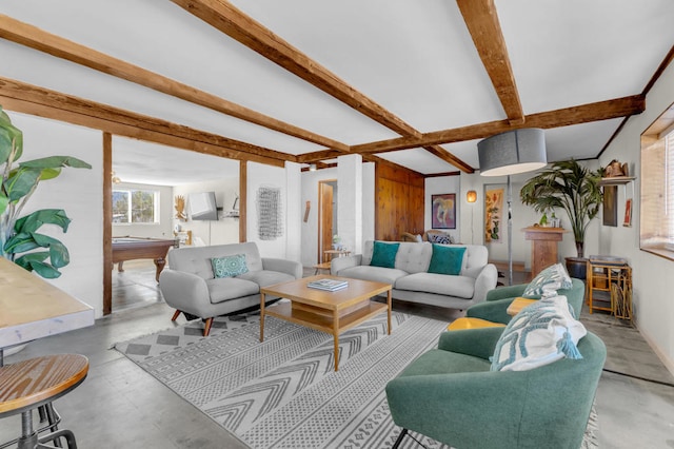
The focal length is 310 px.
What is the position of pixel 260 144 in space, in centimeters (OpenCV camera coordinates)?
(-134, -140, 545)

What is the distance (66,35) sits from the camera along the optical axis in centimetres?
222

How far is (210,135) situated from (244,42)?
2898mm

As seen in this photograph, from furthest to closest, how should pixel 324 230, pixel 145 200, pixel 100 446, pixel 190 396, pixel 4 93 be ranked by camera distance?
pixel 145 200 → pixel 324 230 → pixel 4 93 → pixel 190 396 → pixel 100 446

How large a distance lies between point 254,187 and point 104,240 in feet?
7.97

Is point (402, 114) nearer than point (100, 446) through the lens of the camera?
No

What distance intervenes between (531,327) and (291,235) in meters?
5.37

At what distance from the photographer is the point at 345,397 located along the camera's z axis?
204 centimetres

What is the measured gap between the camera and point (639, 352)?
8.86 feet

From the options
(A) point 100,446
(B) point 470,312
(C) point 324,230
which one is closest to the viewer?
(A) point 100,446

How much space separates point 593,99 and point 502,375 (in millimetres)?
3767

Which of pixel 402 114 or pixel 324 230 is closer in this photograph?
pixel 402 114

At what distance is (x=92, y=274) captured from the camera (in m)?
3.63

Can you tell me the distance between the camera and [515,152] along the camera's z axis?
8.57ft

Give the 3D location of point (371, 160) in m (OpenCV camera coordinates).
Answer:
(0.67, -1.25, 6.11)

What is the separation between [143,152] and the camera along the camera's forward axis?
561 cm

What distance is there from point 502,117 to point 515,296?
2497 millimetres

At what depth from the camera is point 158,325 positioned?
11.1ft

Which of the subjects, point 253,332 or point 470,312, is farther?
point 253,332

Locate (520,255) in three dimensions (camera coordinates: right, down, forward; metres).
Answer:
(4.31, 0.73, 7.29)

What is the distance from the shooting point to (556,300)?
1365mm

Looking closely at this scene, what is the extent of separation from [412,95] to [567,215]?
18.0ft

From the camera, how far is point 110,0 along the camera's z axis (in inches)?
72.7
